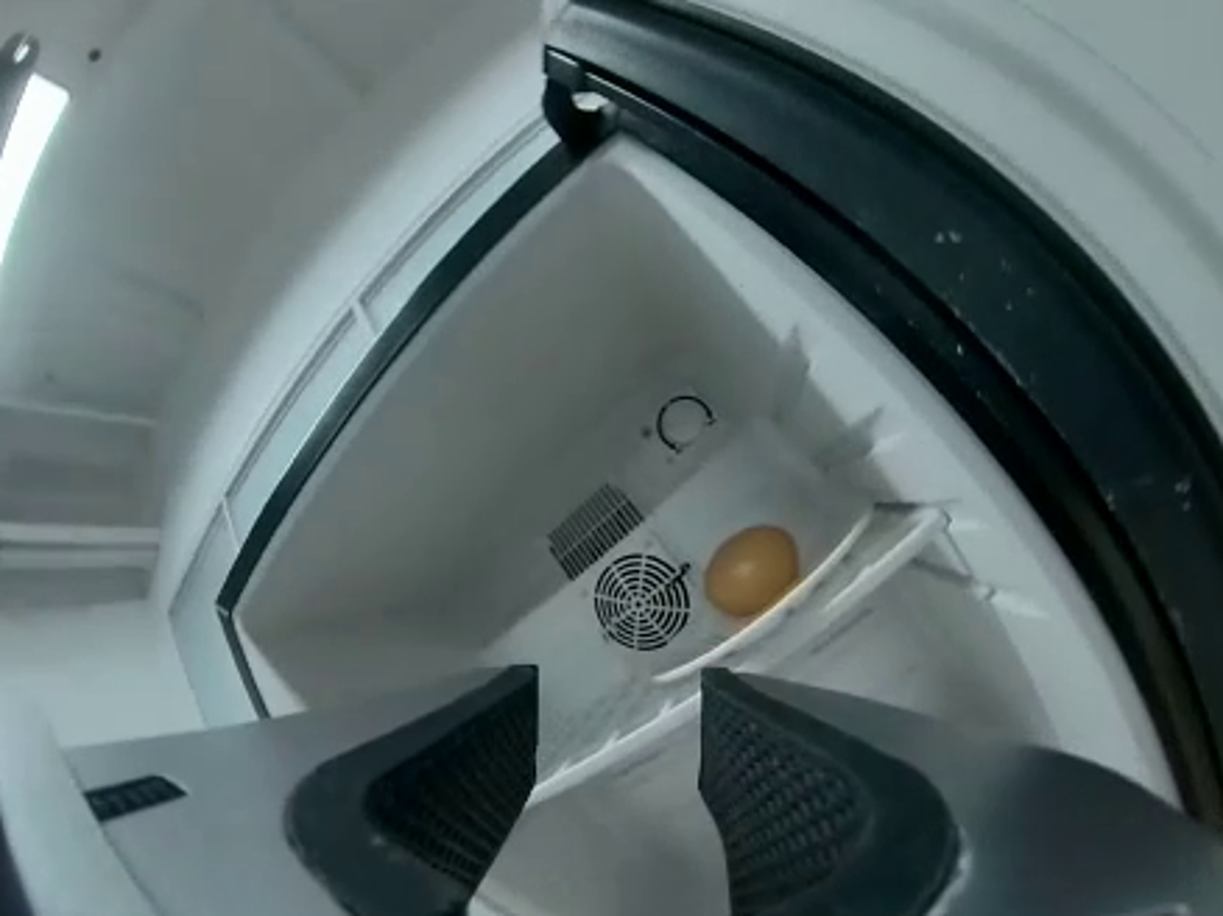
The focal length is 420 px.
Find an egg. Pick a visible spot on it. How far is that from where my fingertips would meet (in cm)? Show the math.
Where the fingertips would meet: pixel (580, 661), depth ≈ 10.7 cm
Egg: pixel (752, 571), depth ≈ 19.8 cm
Ahead = object depth − fingertip depth = 19.8 − 10.7 = 9.1 cm
Right of the fingertips ≈ 7.8 cm
Down from the fingertips ≈ 0.0 cm
Distance = √(ahead² + right² + down²) = √(9.1² + 7.8² + 0.0²) = 12.0 cm
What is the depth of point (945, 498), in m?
0.121
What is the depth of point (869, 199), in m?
0.073
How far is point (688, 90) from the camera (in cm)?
9.0
